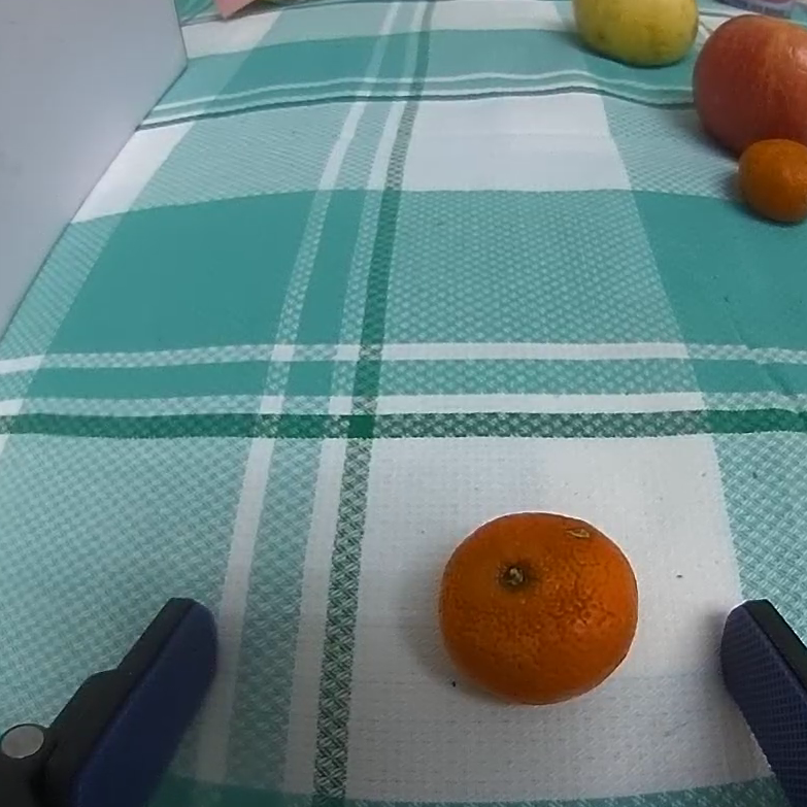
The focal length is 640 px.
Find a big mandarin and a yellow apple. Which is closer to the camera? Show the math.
Big mandarin: pixel (537, 609), depth ≈ 9.3 cm
Yellow apple: pixel (635, 8), depth ≈ 24.8 cm
Comparison: 9.3 < 24.8
Closer: big mandarin
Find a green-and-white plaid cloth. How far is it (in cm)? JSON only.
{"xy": [473, 284], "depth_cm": 17.0}
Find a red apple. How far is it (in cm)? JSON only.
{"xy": [774, 83], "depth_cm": 18.2}
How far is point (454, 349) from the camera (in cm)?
15.6
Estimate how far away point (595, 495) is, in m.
0.13
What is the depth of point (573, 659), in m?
0.09
